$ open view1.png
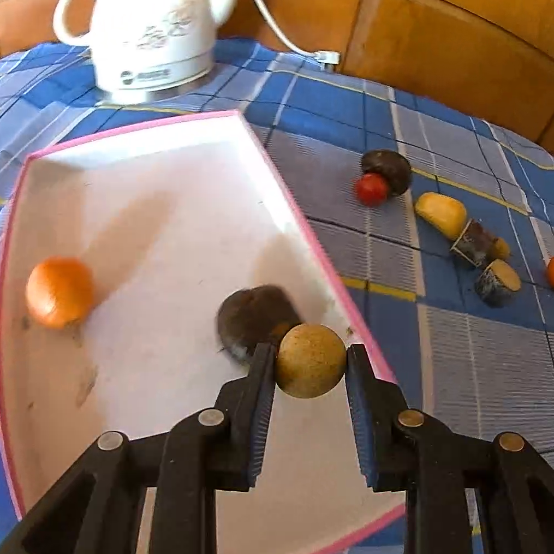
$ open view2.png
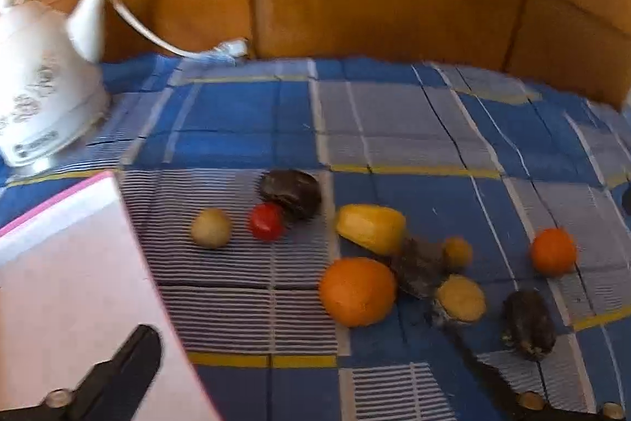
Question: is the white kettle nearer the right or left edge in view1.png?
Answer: left

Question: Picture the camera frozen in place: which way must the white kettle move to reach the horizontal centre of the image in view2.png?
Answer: right

